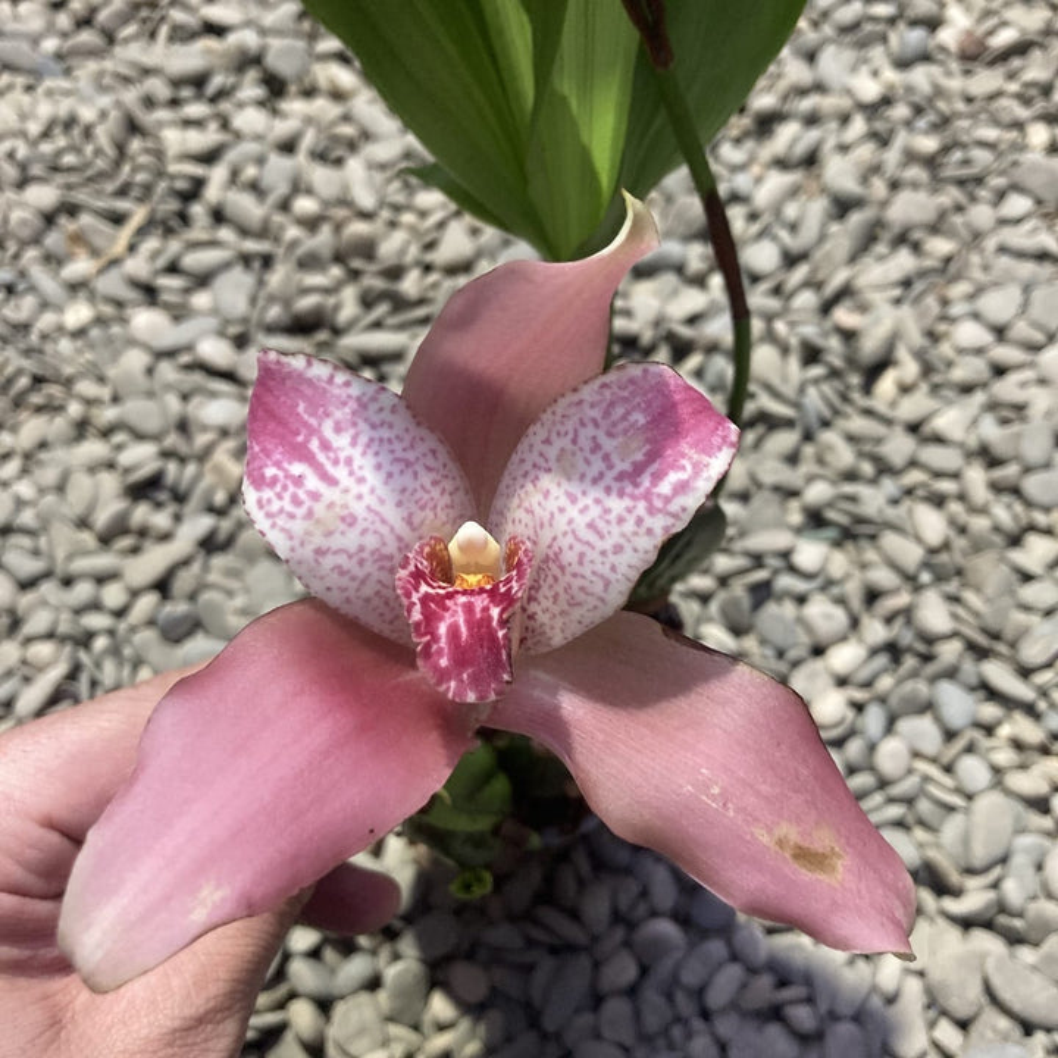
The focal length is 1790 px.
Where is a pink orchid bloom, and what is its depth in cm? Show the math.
Location: (476, 638)
Edge pixels: (77, 861), (735, 444)
Span in the image = sqrt((735 - 77)^2 + (861 - 444)^2) = 779 px
Real span: about 11.9 cm
Depth = focal length * real span / span in the image = 1790 * 11.9 / 779 = 27.3 cm
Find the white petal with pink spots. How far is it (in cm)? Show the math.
Location: (606, 491)
Edge pixels: (523, 647), (679, 376)
Span in the image = sqrt((679 - 523)^2 + (647 - 376)^2) = 313 px
Real span: about 4.8 cm
Depth = focal length * real span / span in the image = 1790 * 4.8 / 313 = 27.5 cm
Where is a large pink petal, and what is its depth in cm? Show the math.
Location: (714, 778)
Edge pixels: (544, 654), (908, 927)
Span in the image = sqrt((908 - 544)^2 + (927 - 654)^2) = 455 px
Real span: about 6.8 cm
Depth = focal length * real span / span in the image = 1790 * 6.8 / 455 = 26.8 cm
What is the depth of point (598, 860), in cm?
41.3
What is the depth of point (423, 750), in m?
0.27
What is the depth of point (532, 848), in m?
0.41
